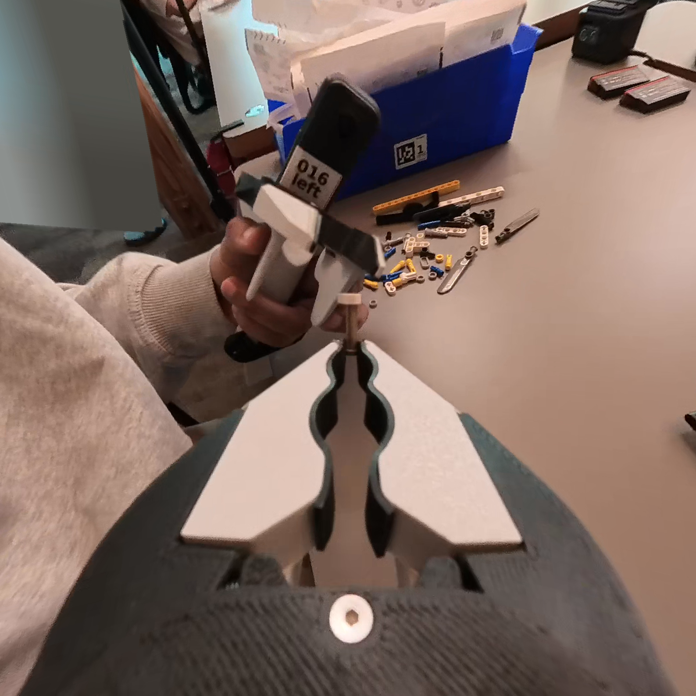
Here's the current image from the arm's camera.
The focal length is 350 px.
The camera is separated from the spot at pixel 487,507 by 6.7 cm.
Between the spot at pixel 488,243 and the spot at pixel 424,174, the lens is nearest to the spot at pixel 488,243.
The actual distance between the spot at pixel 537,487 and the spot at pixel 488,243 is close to 33.1 cm.
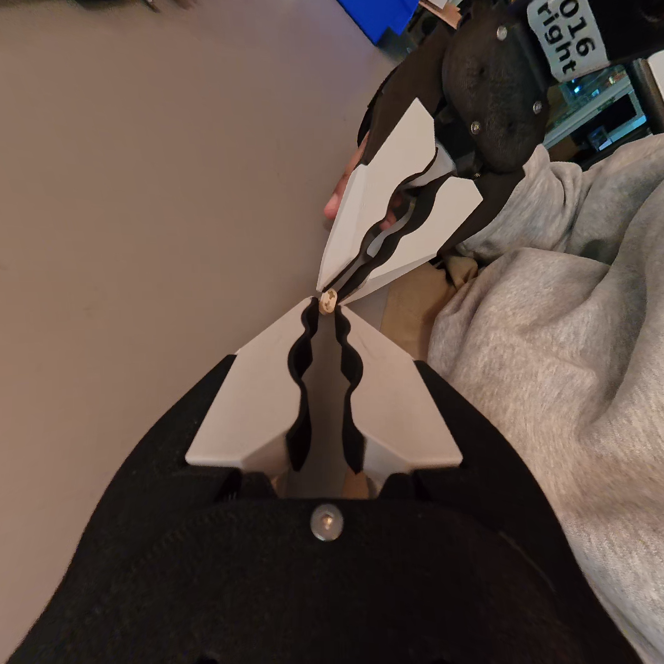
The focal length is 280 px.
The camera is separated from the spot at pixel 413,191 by 18.4 cm.
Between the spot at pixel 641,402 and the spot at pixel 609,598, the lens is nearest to the spot at pixel 609,598.
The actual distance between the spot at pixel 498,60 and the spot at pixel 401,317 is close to 15.9 cm.
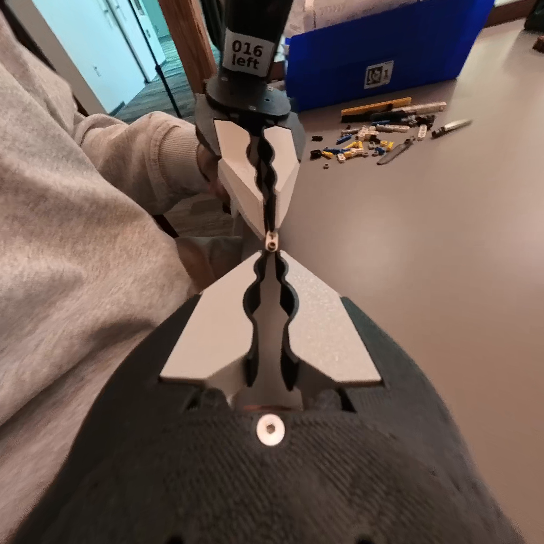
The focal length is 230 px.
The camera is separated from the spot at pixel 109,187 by 20.9 cm.
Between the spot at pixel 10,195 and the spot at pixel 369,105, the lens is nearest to the spot at pixel 10,195.
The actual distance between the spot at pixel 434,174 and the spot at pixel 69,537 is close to 34.0 cm.
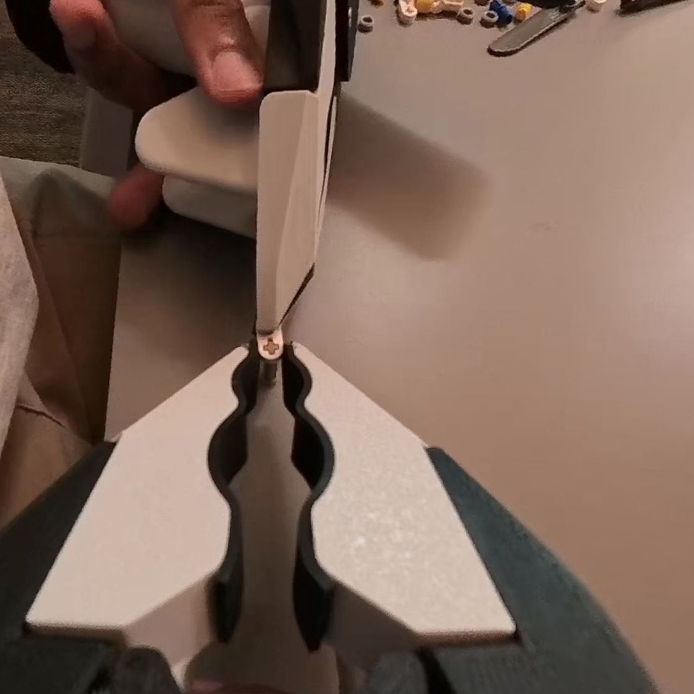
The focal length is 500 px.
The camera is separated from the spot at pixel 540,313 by 20.7 cm.
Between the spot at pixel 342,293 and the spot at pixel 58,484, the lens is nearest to the spot at pixel 58,484.
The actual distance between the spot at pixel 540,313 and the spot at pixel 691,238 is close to 8.1 cm.
